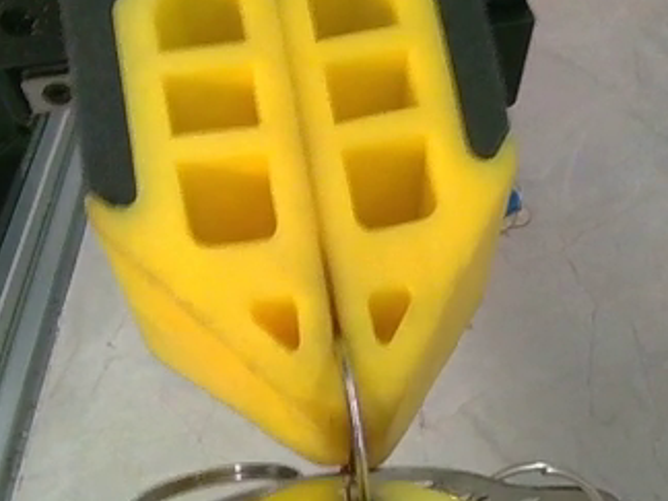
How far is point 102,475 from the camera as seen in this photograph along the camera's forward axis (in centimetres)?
30.0

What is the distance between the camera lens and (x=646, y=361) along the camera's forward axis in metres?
0.338

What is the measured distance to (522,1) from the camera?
149mm

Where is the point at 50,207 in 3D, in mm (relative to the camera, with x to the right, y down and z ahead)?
(-139, -21, 400)

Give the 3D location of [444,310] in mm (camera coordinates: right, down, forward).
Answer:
(12, 7, 91)

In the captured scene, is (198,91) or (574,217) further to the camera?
(574,217)

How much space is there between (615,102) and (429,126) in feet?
1.339

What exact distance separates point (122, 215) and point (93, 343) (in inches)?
10.45

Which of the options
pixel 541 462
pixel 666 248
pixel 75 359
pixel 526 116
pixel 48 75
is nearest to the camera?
pixel 48 75

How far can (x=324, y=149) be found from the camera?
3.64 inches

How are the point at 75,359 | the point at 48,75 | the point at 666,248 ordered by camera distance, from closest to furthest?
the point at 48,75 → the point at 75,359 → the point at 666,248

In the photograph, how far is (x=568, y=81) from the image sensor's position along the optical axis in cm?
48.0

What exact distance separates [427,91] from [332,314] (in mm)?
28

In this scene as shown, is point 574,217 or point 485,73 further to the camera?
point 574,217

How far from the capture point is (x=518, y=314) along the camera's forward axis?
355 mm

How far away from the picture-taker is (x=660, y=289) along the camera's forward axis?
0.366m

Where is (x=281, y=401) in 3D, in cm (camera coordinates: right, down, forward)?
(-0.6, 1.6, 8.9)

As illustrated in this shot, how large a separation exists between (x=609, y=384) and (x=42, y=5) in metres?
0.275

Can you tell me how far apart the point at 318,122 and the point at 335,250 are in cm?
1.5

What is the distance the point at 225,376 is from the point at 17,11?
0.238 feet

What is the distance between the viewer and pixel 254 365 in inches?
3.46

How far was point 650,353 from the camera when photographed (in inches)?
13.44
